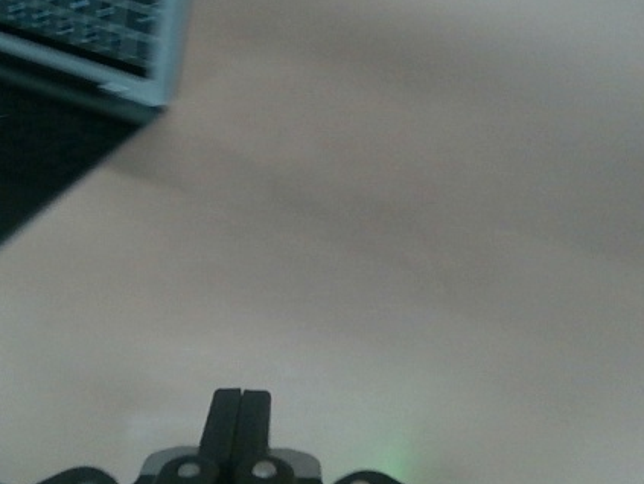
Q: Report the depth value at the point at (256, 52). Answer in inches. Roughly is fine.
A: about 15 inches
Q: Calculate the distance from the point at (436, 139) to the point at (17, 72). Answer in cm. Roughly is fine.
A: about 30 centimetres
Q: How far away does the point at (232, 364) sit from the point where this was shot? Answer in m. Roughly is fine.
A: about 0.53 metres
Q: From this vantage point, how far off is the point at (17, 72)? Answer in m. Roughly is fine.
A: about 0.41 metres
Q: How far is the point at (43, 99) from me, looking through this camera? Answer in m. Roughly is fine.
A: about 0.39 metres
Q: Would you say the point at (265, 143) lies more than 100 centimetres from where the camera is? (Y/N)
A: N
